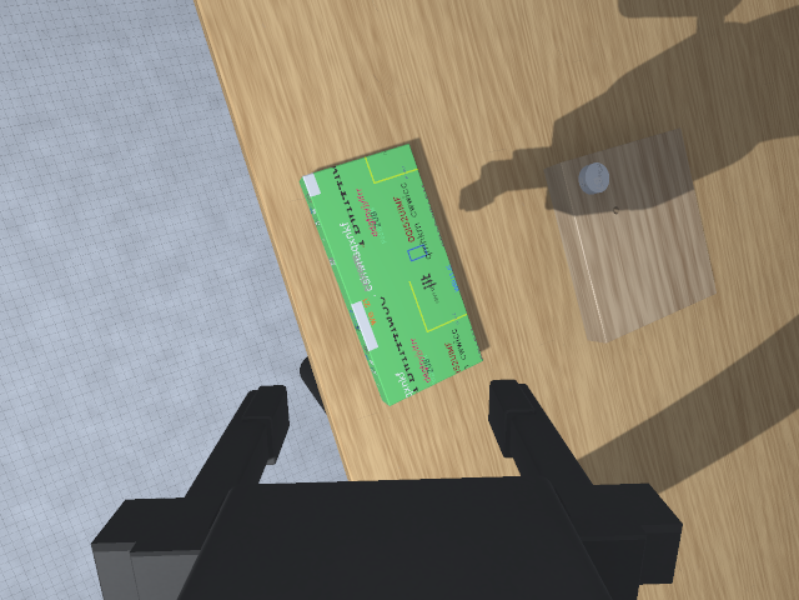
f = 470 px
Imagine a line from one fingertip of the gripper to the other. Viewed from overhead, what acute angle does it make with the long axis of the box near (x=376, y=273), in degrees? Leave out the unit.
70
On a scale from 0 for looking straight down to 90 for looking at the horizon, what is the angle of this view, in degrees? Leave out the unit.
19
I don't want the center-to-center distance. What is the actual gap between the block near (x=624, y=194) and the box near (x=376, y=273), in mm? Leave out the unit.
117
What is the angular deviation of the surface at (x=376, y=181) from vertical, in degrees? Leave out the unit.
90
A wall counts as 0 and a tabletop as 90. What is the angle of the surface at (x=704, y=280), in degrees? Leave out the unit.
90
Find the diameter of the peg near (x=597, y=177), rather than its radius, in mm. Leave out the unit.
25
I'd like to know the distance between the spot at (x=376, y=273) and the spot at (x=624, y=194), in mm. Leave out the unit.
239
